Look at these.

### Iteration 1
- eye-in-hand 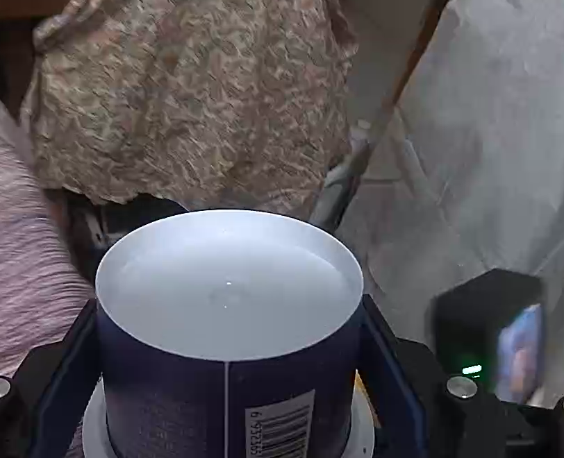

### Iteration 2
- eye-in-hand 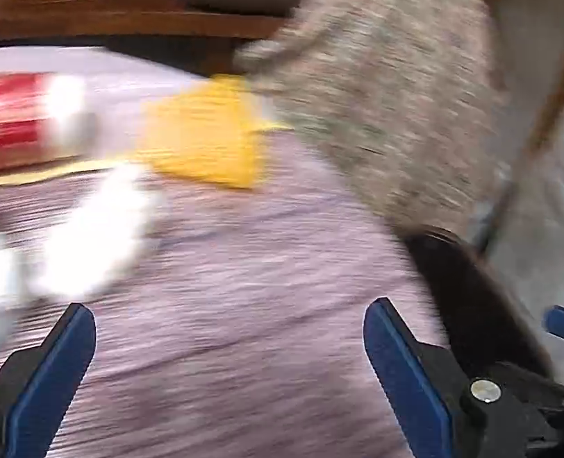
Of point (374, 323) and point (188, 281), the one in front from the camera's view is point (374, 323).
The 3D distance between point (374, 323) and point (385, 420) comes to 4 inches.
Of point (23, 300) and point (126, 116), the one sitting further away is point (126, 116).
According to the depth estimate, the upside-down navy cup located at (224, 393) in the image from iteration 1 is 3 inches from the camera.
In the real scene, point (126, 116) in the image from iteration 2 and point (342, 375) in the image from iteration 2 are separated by 10 inches, point to point.
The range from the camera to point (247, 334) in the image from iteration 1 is 3 inches.
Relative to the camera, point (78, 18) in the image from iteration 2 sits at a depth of 21 inches.
